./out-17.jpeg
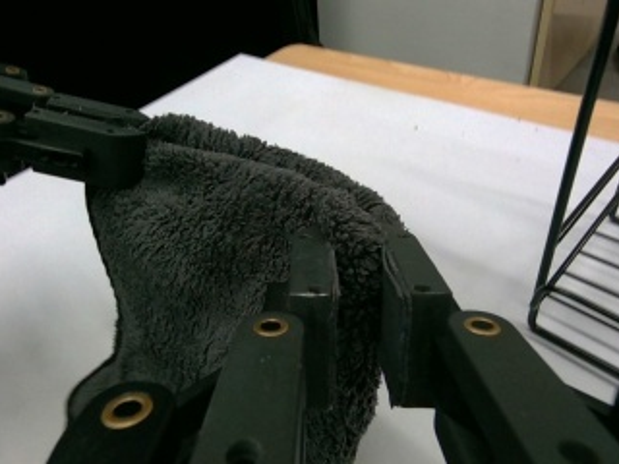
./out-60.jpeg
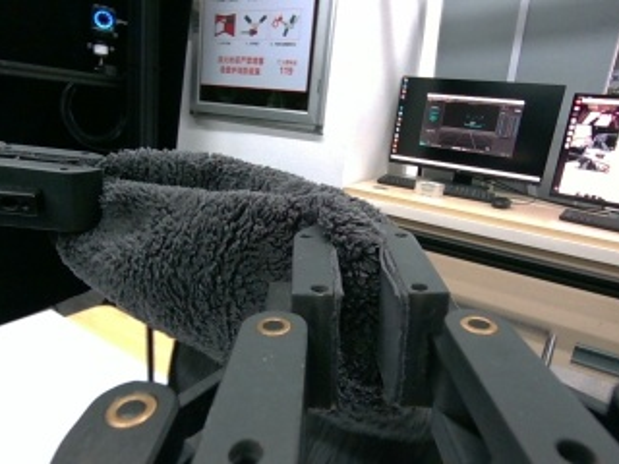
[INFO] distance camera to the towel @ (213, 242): 117 mm
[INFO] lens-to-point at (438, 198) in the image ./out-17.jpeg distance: 317 mm
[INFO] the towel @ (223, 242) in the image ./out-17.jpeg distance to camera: 127 mm
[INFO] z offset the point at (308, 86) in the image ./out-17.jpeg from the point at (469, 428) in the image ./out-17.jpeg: 443 mm
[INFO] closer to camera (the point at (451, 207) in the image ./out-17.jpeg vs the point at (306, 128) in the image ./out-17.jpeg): the point at (451, 207) in the image ./out-17.jpeg
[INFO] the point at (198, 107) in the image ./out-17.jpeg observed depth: 520 mm
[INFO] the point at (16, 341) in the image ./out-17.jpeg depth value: 294 mm
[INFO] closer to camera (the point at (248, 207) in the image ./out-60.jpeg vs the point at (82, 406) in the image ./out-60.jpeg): the point at (248, 207) in the image ./out-60.jpeg
